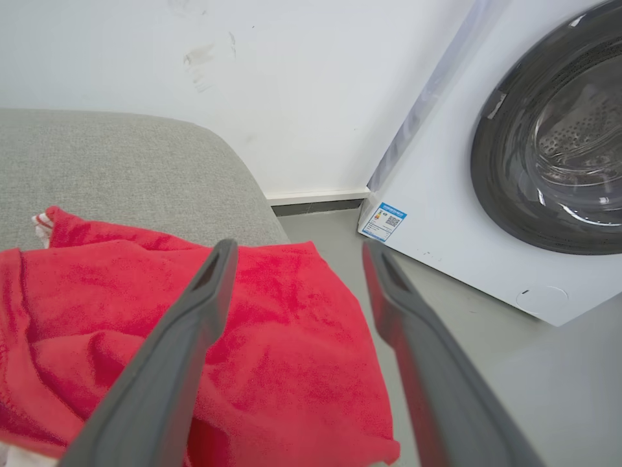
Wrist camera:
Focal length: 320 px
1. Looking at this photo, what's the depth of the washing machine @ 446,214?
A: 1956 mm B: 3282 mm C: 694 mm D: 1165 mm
C
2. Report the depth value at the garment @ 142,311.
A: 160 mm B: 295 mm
A
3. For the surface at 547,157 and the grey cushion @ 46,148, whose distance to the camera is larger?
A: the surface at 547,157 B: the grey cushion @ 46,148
A
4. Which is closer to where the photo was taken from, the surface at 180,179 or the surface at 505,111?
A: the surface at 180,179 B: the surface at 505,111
A
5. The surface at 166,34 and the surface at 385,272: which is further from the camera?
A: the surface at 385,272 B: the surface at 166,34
B
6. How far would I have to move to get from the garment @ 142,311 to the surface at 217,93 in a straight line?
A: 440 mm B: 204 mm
A
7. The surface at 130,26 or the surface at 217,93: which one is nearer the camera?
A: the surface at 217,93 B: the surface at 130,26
B
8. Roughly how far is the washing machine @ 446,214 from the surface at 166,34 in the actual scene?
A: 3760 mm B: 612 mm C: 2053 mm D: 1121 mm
B
